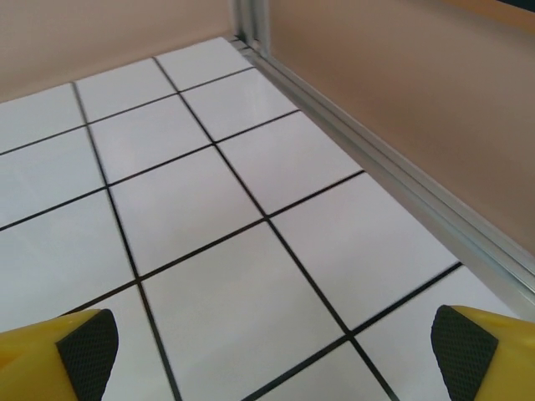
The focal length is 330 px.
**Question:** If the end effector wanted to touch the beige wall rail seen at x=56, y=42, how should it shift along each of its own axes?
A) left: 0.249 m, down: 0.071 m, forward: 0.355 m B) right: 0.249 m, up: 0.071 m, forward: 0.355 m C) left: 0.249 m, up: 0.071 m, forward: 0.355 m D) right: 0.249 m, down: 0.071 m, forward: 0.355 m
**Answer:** C

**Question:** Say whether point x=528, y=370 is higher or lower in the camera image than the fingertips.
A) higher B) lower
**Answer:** B

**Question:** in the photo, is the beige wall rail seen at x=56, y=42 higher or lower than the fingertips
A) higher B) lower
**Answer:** A

